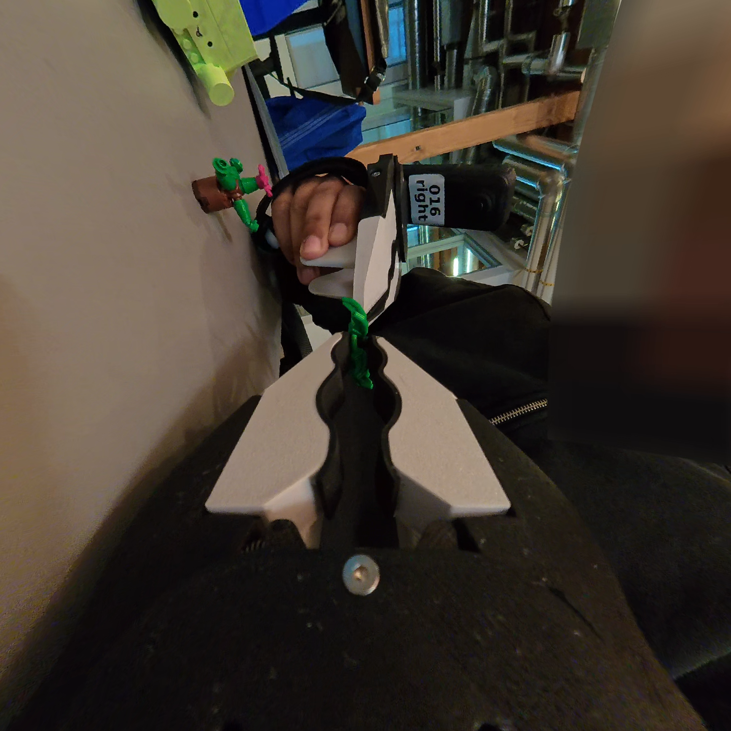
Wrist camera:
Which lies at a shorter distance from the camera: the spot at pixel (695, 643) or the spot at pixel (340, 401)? the spot at pixel (340, 401)
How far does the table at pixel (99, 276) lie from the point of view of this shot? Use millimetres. 83 mm
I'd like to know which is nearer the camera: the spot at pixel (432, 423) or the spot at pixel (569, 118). the spot at pixel (432, 423)
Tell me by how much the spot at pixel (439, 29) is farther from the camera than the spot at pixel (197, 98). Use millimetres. 3796 mm
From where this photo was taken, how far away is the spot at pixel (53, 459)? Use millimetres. 61 mm
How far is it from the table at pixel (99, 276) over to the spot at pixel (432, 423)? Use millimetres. 99 mm
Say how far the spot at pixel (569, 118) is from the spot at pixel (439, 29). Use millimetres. 2874 mm
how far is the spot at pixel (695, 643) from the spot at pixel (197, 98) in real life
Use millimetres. 461 mm
